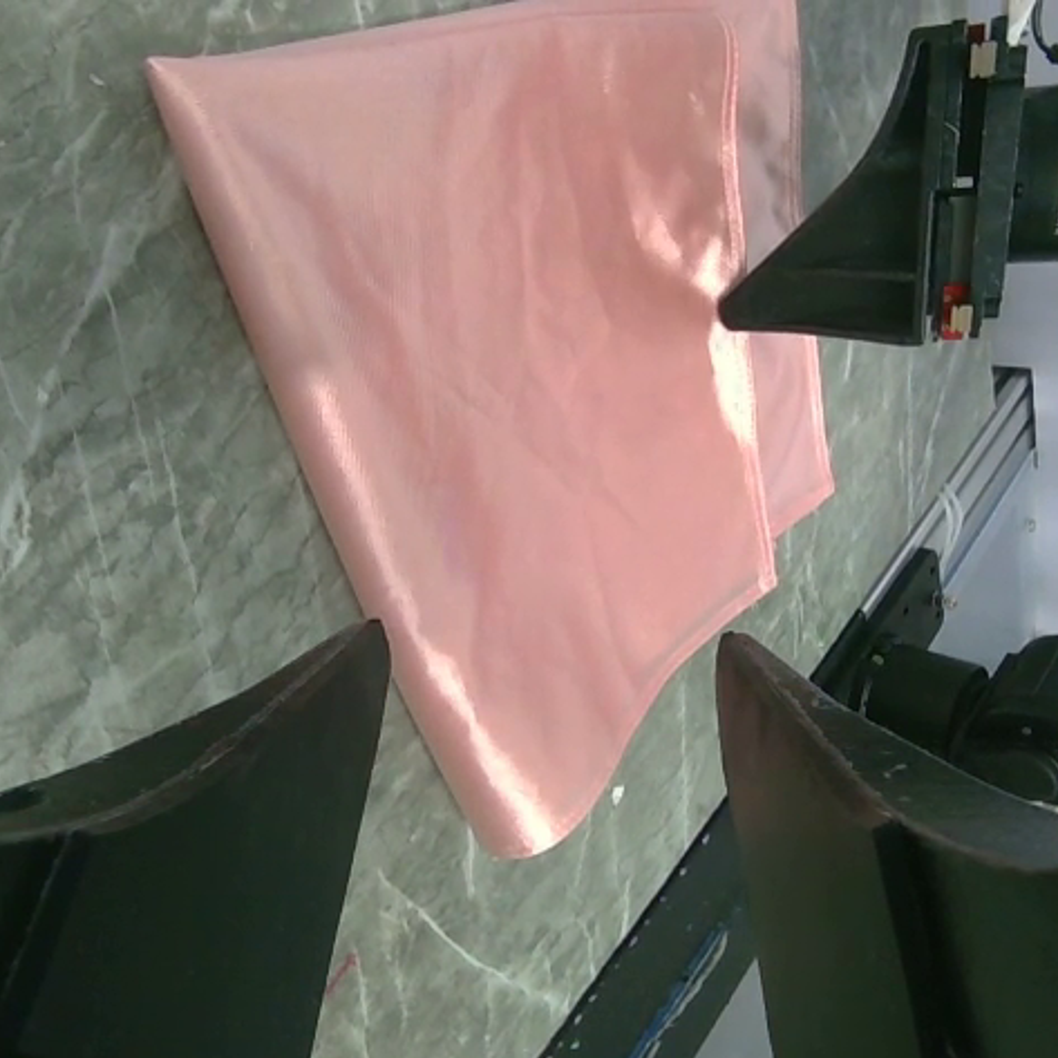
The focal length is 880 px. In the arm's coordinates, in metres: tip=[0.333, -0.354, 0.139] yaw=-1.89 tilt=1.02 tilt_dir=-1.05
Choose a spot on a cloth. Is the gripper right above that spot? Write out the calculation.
Cloth: pixel (479, 213)
Where the gripper would land: (224, 546)
Gap right in the picture: about 0.085 m
Gap up in the picture: about 0.094 m
Picture right, in the arm's axes = (cos(yaw), sin(yaw)) = (cos(-1.89), sin(-1.89)) = (-0.314, -0.949)
Picture up, in the arm's axes = (-sin(yaw), cos(yaw)) = (0.949, -0.314)
Move = gap right * picture right + gap up * picture up = 0.085 * (-0.314, -0.949) + 0.094 * (0.949, -0.314) = (0.063, -0.110) m
Goal = tip + move = (0.333, -0.354) + (0.063, -0.110) = (0.396, -0.464) m
Length of the move = sqrt(0.063^2 + (-0.110)^2) = 0.127 m
Lined up (within 0.02 m)? 0.127 >= 0.02, so no
